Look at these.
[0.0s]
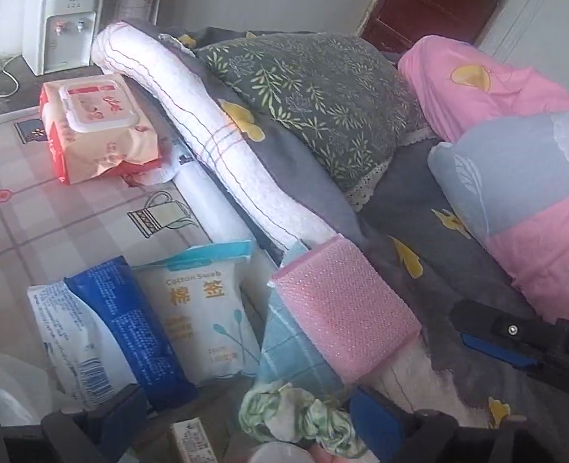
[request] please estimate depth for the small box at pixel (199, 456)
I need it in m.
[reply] 0.219
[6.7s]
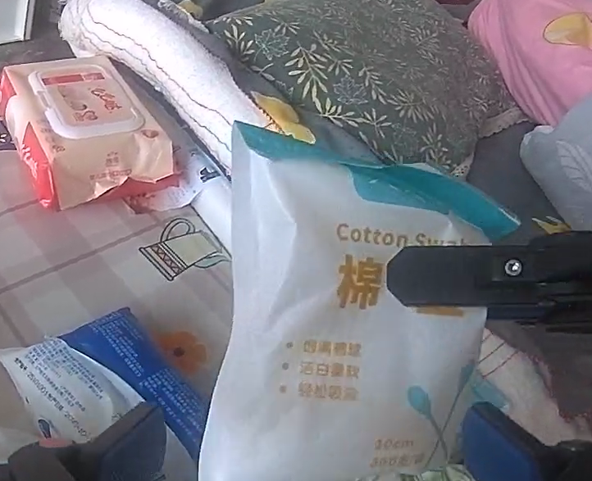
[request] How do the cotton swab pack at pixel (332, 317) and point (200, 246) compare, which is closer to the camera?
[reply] cotton swab pack at pixel (332, 317)
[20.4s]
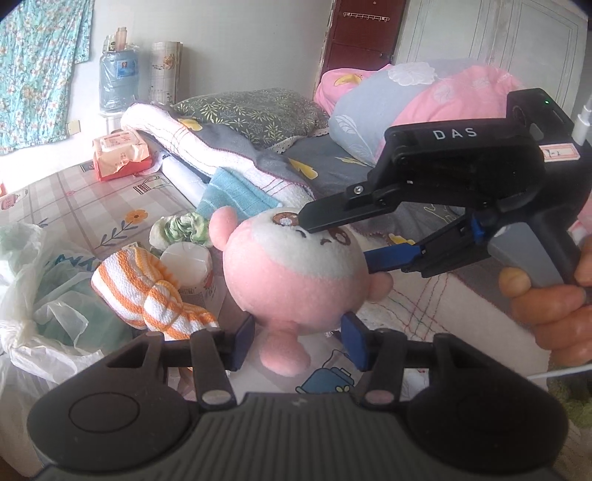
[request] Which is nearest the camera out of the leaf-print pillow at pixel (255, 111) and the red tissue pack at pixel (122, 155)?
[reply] red tissue pack
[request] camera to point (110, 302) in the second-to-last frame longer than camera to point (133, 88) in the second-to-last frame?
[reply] no
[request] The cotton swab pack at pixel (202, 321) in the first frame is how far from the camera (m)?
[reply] 0.306
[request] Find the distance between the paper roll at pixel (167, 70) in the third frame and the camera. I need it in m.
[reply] 1.349
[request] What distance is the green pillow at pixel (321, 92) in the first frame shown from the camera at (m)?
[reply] 0.520
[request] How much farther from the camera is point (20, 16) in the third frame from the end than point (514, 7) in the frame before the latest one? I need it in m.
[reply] 0.473
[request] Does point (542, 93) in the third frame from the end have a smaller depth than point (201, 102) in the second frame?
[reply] no
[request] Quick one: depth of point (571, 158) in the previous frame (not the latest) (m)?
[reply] 0.595
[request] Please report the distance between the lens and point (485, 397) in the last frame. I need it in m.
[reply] 0.052
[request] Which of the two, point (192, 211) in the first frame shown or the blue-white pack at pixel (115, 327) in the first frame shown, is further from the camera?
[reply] point (192, 211) in the first frame shown
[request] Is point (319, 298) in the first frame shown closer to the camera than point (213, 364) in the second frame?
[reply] yes
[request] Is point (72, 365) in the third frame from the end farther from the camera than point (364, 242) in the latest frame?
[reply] no
